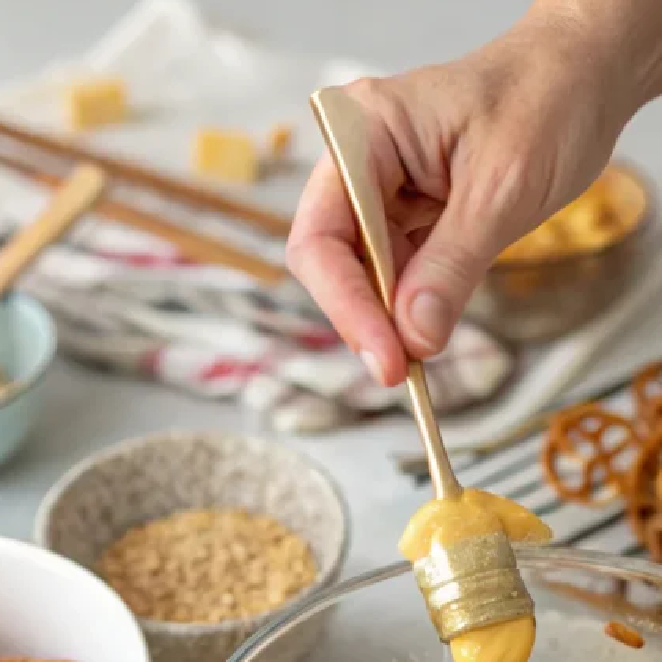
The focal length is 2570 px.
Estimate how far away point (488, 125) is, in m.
0.871
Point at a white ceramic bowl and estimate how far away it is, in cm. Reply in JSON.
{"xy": [180, 489], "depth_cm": 100.7}
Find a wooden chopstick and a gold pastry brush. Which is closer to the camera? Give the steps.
Wooden chopstick: pixel (129, 172), depth ~ 120.4 cm
Gold pastry brush: pixel (469, 562), depth ~ 78.3 cm
Depths: 78.3 < 120.4
Answer: gold pastry brush
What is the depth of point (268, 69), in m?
1.363
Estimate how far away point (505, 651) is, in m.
0.789
